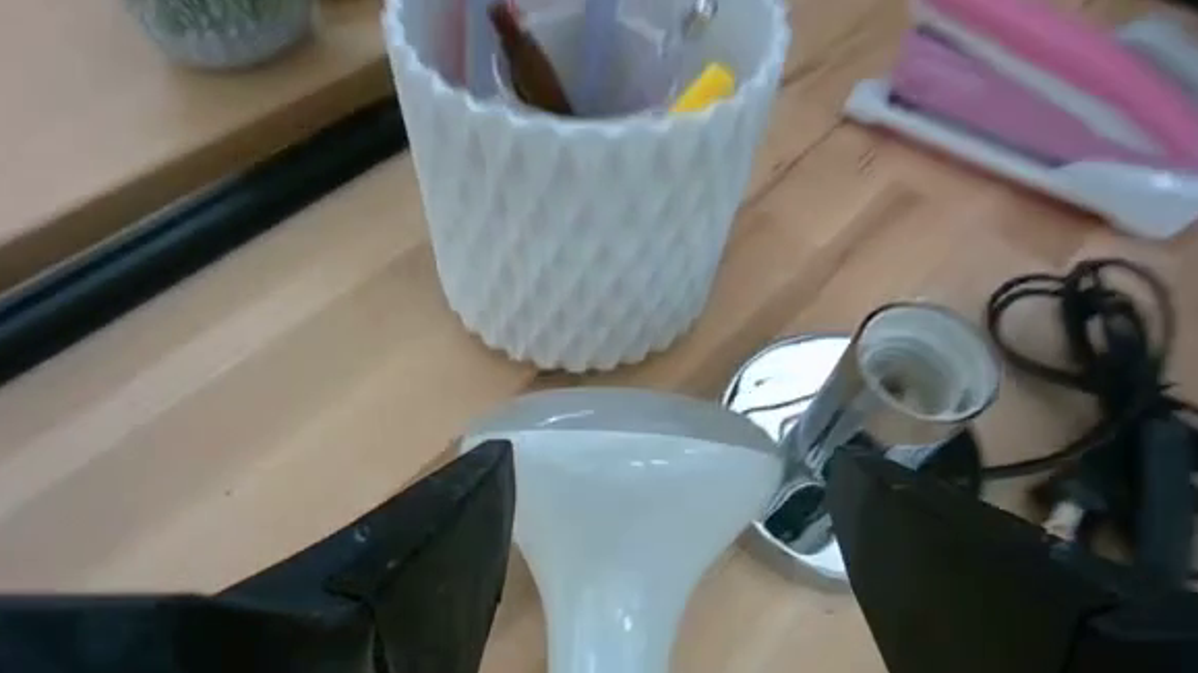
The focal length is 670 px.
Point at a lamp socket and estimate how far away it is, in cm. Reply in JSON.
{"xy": [896, 384], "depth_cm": 20.0}
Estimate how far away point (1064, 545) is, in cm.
6.9
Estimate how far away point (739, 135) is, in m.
0.19
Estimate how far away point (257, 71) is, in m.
0.37
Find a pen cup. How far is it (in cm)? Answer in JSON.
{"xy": [586, 166], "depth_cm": 17.3}
